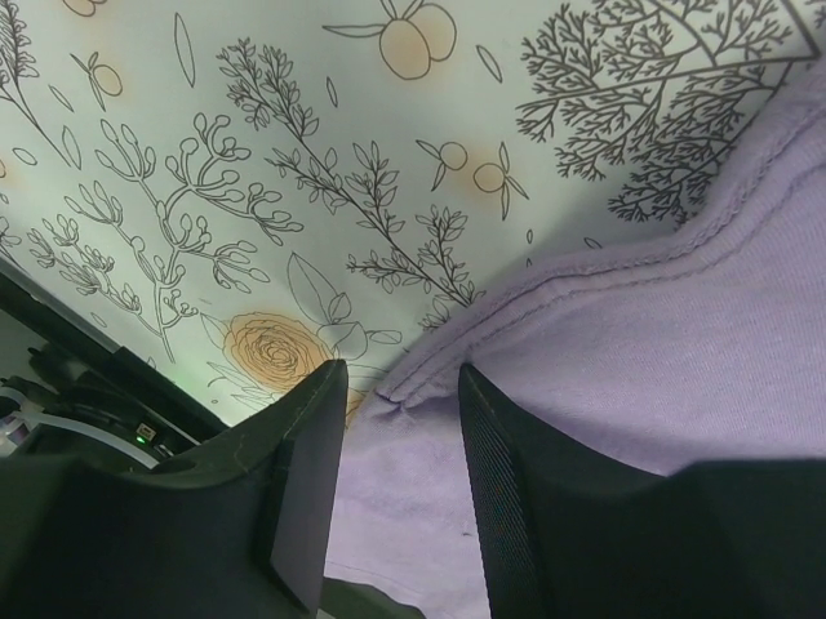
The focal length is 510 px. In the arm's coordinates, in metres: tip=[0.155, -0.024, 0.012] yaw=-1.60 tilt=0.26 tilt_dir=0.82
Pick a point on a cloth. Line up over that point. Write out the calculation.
Cloth: pixel (673, 351)
Spot straight below the gripper: (400, 365)
Error right in the picture ≈ 0.068 m
Error up in the picture ≈ 0.025 m
Picture right, in the arm's axes = (cos(yaw), sin(yaw)) = (cos(-1.60), sin(-1.60)) = (-0.029, -1.000)
Picture up, in the arm's axes = (-sin(yaw), cos(yaw)) = (1.000, -0.029)
Move = error right × picture right + error up × picture up = 0.068 × (-0.029, -1.000) + 0.025 × (1.000, -0.029) = (0.023, -0.069) m
New position = tip + move = (0.155, -0.024) + (0.023, -0.069) = (0.178, -0.093) m
Distance to move = √(0.023² + (-0.069)²) = 0.073 m
Lined up already (within 0.02 m)? 0.073 ≥ 0.02, so no
